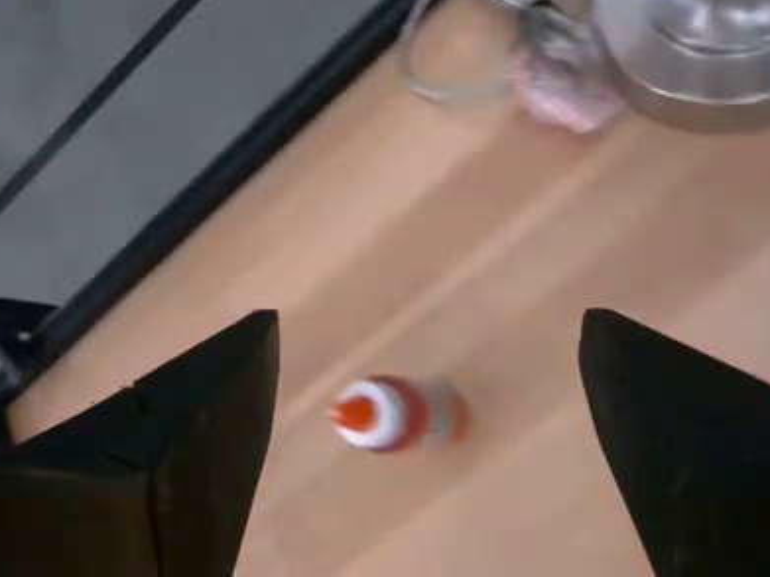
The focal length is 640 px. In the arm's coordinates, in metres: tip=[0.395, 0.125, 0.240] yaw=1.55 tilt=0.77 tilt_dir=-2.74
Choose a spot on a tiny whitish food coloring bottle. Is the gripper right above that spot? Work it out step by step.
Tiny whitish food coloring bottle: pixel (392, 412)
Spot straight below the gripper: (553, 417)
Offset right in the picture ≈ -0.054 m
Offset up in the picture ≈ -0.001 m
Picture right, in the arm's axes = (cos(yaw), sin(yaw)) = (cos(1.55), sin(1.55)) = (0.021, 1.000)
Picture up, in the arm's axes = (-sin(yaw), cos(yaw)) = (-1.000, 0.021)
Move = offset right × picture right + offset up × picture up = -0.054 × (0.021, 1.000) + (-0.001) × (-1.000, 0.021) = (0.000, -0.054) m
Goal = tip + move = (0.395, 0.125) + (0.000, -0.054) = (0.395, 0.071) m
Length of the move = √(0.000² + (-0.054)²) = 0.054 m
Lined up (within 0.02 m)? 0.054 ≥ 0.02, so no
